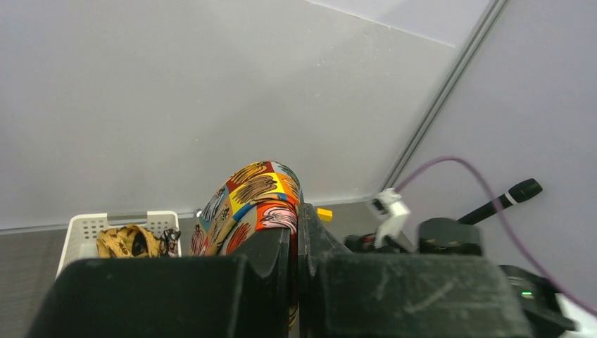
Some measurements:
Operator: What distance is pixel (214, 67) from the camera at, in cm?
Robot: 63.0cm
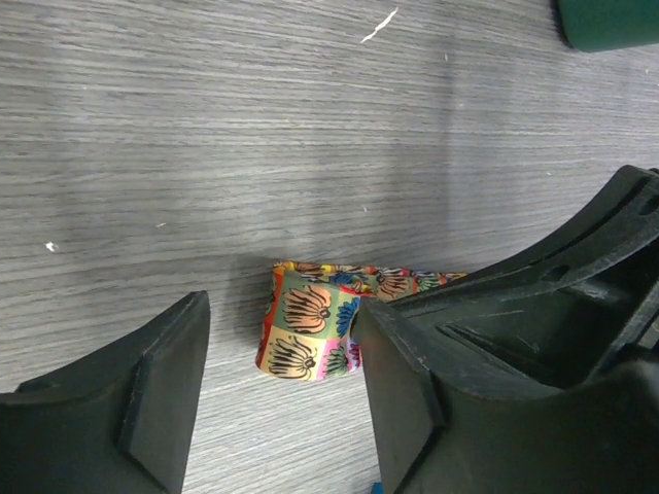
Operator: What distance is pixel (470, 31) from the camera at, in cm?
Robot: 22.7cm
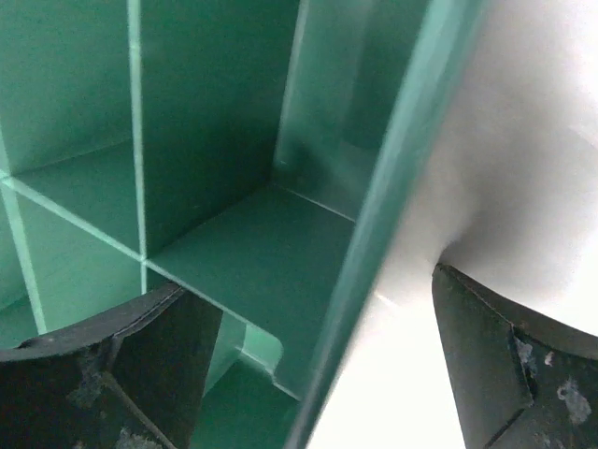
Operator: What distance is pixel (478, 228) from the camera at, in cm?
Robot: 13.6cm
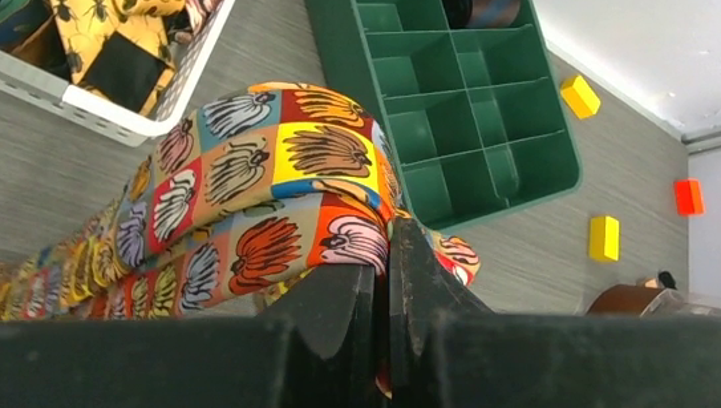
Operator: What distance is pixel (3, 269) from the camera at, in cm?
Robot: 35.8cm
